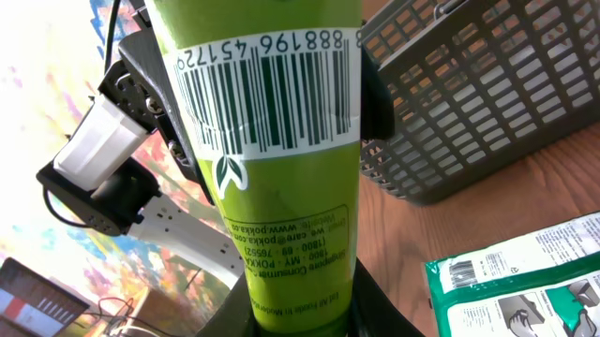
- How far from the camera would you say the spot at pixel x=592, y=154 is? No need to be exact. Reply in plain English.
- Estimated at 396 mm.
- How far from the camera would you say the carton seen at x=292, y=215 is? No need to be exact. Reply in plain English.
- Estimated at 57 mm.
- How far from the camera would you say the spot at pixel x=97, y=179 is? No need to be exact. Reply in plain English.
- Estimated at 358 mm.
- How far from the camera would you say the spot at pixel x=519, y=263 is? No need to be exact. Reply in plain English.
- Estimated at 362 mm.
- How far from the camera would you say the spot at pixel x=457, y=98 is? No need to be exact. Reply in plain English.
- Estimated at 403 mm.
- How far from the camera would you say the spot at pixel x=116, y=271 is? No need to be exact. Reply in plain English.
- Estimated at 1487 mm.
